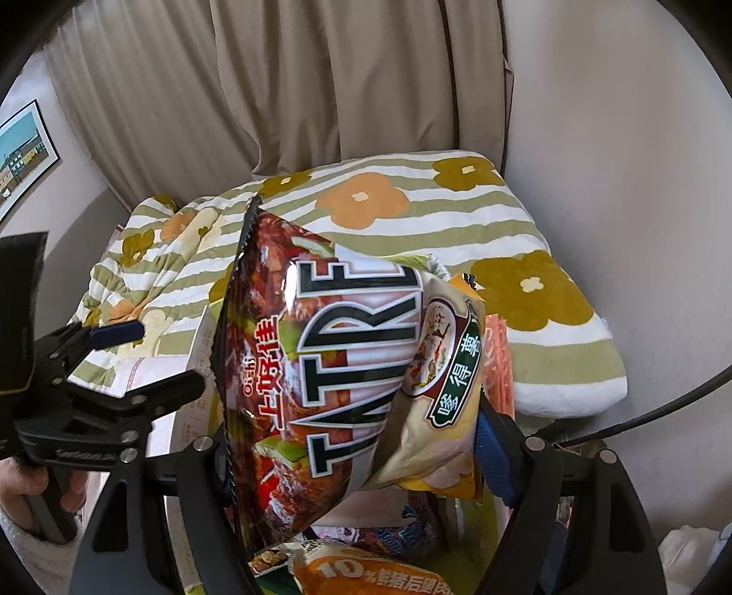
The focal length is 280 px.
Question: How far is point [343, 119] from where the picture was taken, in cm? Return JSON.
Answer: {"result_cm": 96.1}

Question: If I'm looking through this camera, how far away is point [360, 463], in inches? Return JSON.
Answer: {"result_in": 3.0}

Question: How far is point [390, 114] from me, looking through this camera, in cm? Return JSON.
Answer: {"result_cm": 94.1}

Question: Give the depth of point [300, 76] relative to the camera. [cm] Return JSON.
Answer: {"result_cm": 79.9}

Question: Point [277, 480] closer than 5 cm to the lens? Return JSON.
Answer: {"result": false}

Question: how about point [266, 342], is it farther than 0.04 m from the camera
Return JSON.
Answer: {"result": true}

